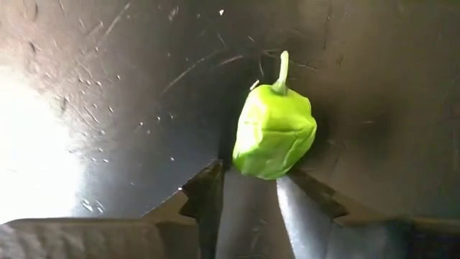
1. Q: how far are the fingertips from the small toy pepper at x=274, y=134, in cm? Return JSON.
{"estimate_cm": 3.6}
